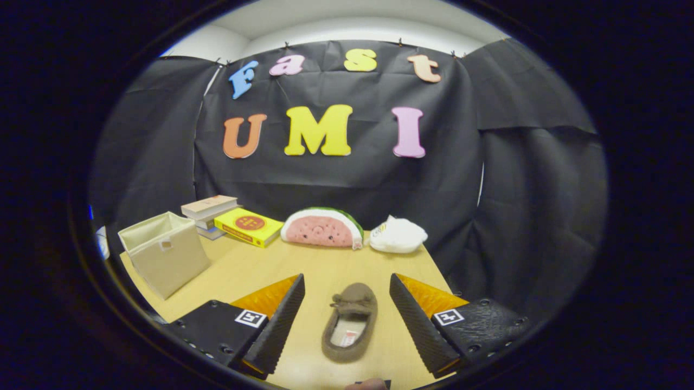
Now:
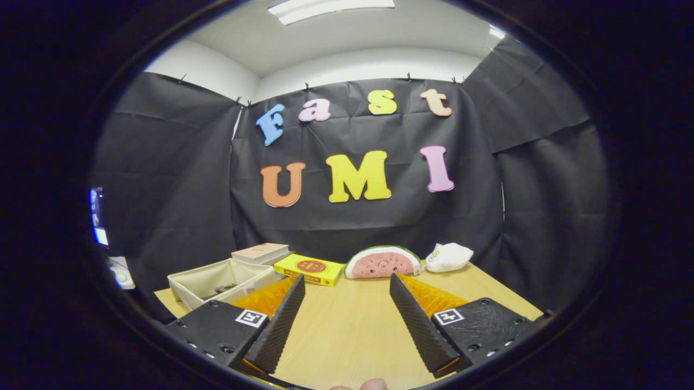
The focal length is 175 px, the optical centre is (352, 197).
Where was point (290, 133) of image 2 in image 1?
[258, 87]
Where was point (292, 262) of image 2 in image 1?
[232, 217]
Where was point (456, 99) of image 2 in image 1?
[449, 69]
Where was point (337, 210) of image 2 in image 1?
[291, 164]
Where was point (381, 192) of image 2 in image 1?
[340, 148]
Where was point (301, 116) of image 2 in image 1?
[272, 70]
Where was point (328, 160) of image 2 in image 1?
[289, 111]
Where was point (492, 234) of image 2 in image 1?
[460, 218]
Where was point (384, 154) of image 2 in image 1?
[349, 108]
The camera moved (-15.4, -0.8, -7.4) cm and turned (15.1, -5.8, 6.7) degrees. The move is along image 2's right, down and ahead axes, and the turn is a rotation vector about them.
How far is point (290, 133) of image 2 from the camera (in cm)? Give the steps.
Same point in image 1: (258, 87)
Lens distortion: too large to triangulate
Depth ~ 106.7 cm
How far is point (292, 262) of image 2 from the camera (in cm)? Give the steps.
Same point in image 1: (232, 217)
Lens distortion: too large to triangulate
Depth ~ 64.9 cm
